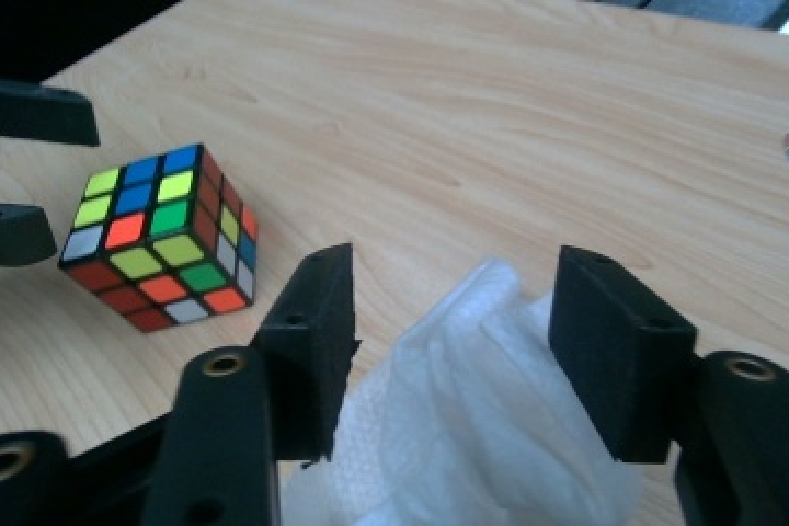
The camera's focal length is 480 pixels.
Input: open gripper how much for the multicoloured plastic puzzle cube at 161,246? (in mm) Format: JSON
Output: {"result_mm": 83}
